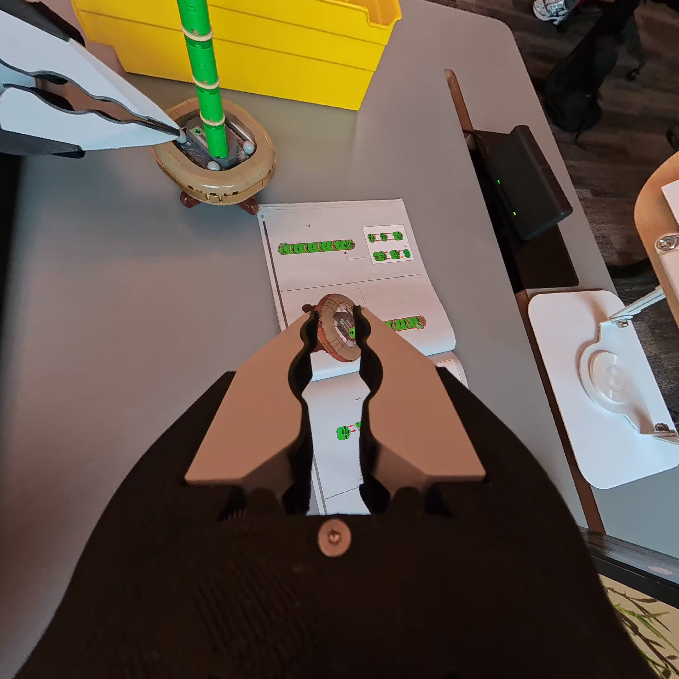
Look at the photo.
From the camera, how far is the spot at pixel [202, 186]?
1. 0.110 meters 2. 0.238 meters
2. 0.238 meters
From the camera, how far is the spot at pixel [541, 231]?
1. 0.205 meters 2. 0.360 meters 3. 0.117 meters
2. 0.360 meters
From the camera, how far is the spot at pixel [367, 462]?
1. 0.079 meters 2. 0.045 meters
1. 0.079 meters
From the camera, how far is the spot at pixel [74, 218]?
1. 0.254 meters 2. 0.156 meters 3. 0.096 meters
1. 0.254 meters
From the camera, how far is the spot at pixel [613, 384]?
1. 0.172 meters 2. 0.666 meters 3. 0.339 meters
3. 0.339 meters
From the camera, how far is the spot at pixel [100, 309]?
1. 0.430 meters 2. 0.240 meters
2. 0.240 meters
